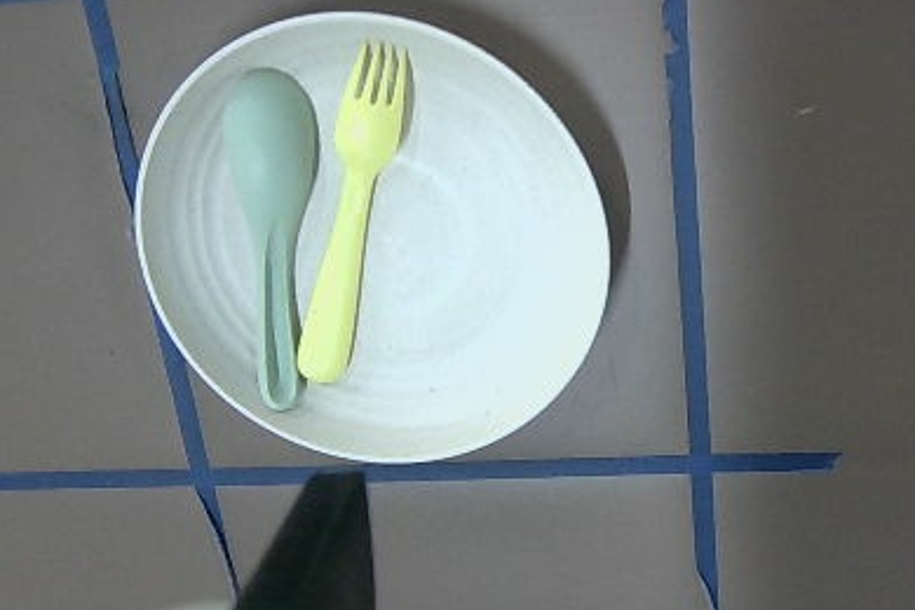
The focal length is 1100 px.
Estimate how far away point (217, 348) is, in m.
0.48
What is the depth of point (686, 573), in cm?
52.0
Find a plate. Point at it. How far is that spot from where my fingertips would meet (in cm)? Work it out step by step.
Where the fingertips would meet: at (696, 495), depth ≈ 15.9 cm
Plate: at (472, 235), depth ≈ 47.2 cm
Forward = object depth − fingertip depth = 47.2 − 15.9 = 31.3 cm
Right of the fingertips ≈ -7.4 cm
Down from the fingertips ≈ -3.5 cm
Distance = √(forward² + right² + down²) = √(31.3² + (-7.4)² + (-3.5)²) = 32.4 cm
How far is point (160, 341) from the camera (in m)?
0.50
